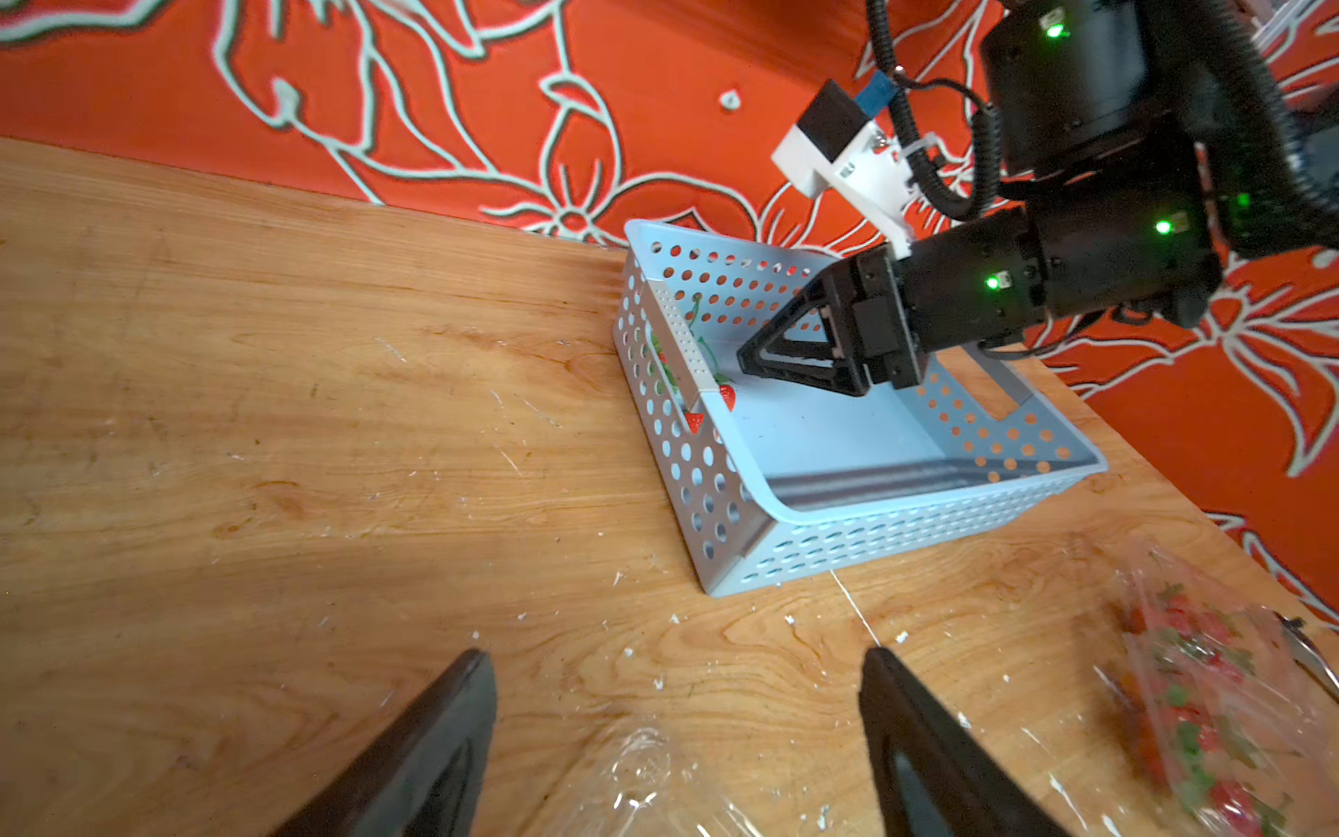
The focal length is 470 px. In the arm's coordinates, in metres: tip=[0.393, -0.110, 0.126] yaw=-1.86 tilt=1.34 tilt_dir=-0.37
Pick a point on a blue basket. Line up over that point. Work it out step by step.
Blue basket: at (816, 480)
Spot straight below the gripper: (572, 801)
Offset right in the picture ≈ 0.137 m
Offset up in the picture ≈ 0.168 m
Picture right, in the arm's axes = (cos(yaw), sin(yaw)) = (cos(-1.86), sin(-1.86)) = (-0.285, -0.958)
Picture up, in the arm's axes = (-sin(yaw), cos(yaw)) = (0.958, -0.285)
Move = offset right × picture right + offset up × picture up = 0.137 × (-0.285, -0.958) + 0.168 × (0.958, -0.285) = (0.122, -0.179) m
Goal = tip + move = (0.393, -0.110) + (0.122, -0.179) = (0.515, -0.289) m
Length of the move = √(0.122² + (-0.179)²) = 0.217 m
Lined up already (within 0.02 m)? 0.217 ≥ 0.02, so no
